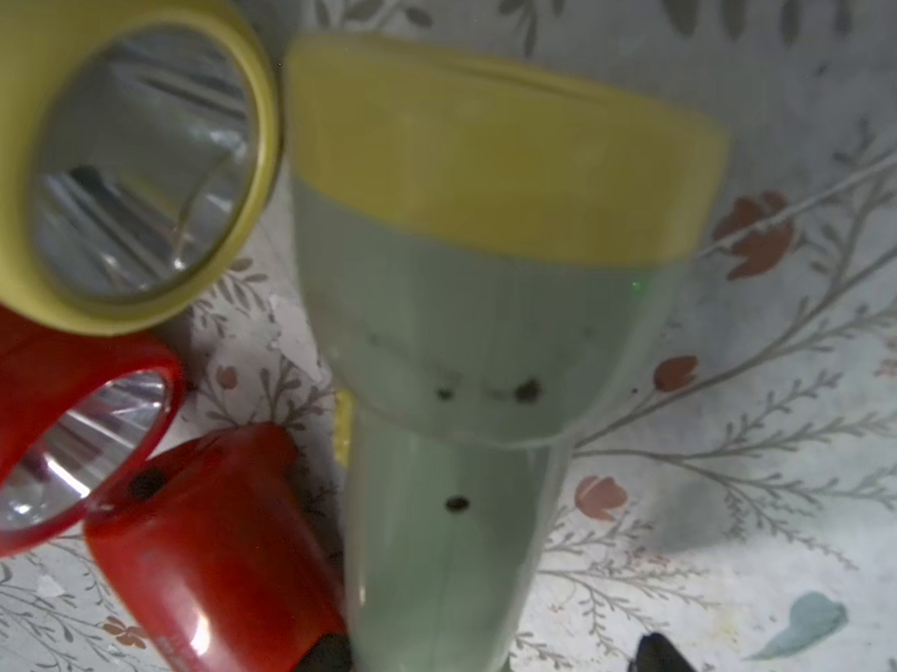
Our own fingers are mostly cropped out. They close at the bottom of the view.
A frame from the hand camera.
Is the red flashlight seen at (7, 414) to your left, gripper-wise?
yes
Compute the depth of the red flashlight seen at (7, 414) in camera coordinates.
Roughly 7.2cm.
In the eye-in-hand camera, how far vertically is the red flashlight seen at (7, 414) from the gripper's approach line?
5.3cm up.
